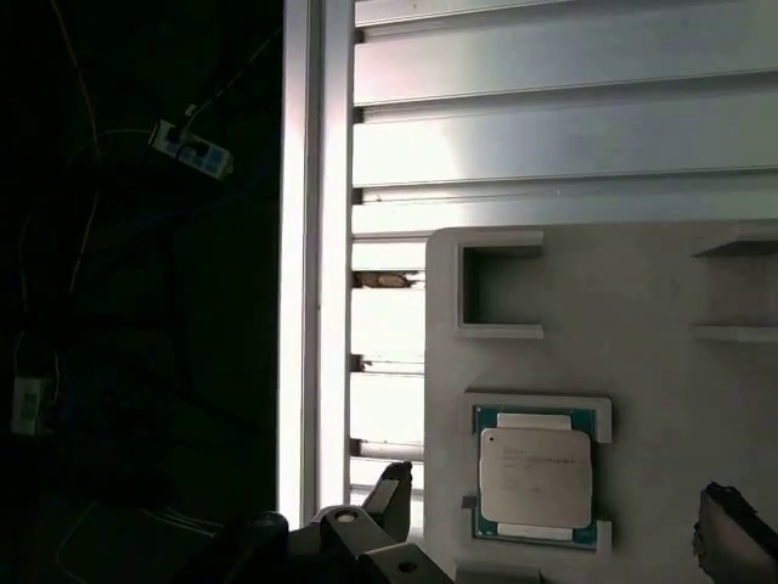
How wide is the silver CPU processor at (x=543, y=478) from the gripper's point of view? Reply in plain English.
I'd estimate 4.4 centimetres.
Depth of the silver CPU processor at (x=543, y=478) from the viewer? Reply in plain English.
About 19.0 centimetres.
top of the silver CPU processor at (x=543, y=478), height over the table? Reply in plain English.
It reaches 1.5 centimetres.
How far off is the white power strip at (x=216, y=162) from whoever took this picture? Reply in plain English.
108.7 centimetres or so.
